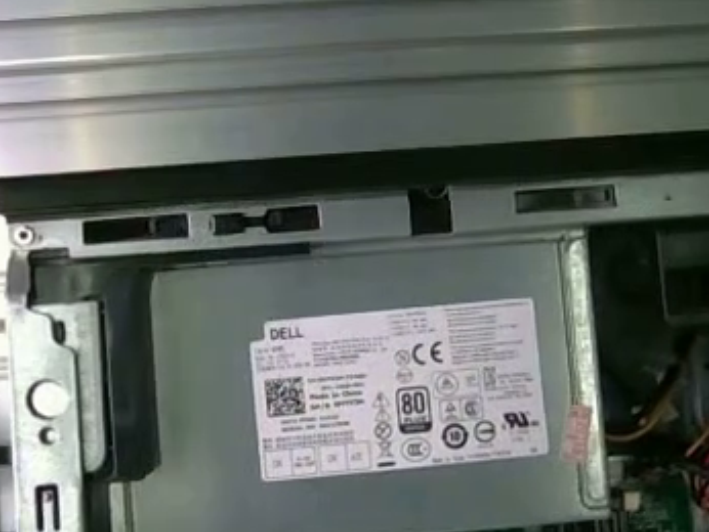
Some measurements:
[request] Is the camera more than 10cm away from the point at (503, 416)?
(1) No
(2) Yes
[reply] 2
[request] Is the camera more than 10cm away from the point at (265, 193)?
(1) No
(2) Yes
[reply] 2
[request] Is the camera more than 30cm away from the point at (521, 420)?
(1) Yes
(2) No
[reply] 2
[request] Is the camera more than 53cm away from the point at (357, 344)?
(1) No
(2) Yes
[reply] 1
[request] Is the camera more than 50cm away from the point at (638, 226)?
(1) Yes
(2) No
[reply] 2
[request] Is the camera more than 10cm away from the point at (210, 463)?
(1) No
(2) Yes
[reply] 2
